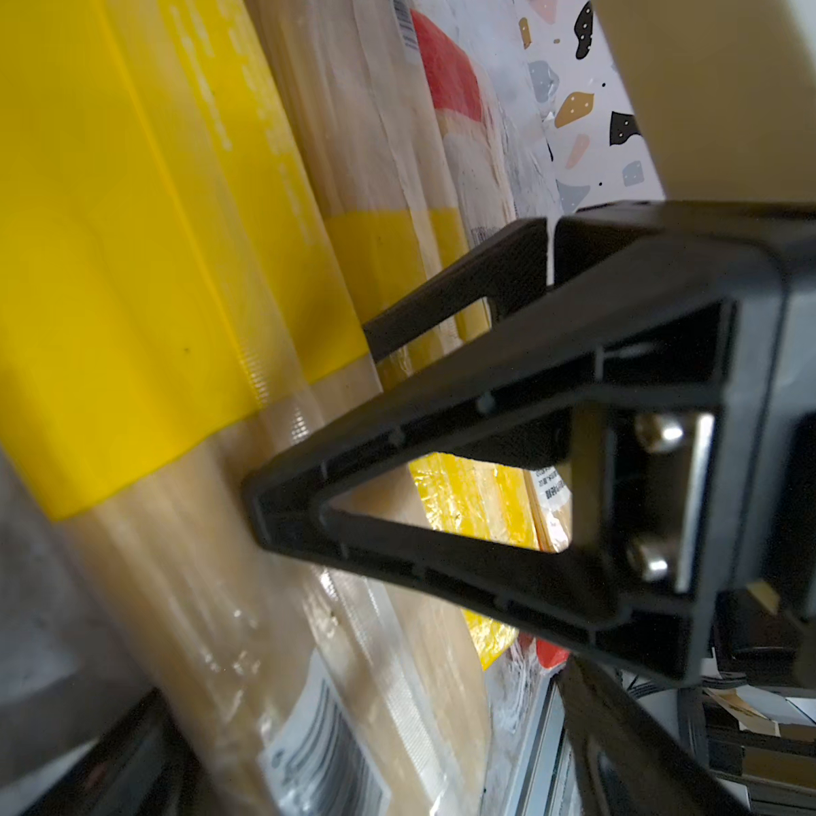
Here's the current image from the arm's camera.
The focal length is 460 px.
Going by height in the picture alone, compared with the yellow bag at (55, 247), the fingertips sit lower.
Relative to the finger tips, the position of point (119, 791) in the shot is lower.
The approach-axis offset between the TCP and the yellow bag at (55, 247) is 1.3 cm.
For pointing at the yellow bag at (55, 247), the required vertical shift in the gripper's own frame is up.
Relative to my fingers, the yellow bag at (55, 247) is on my left.
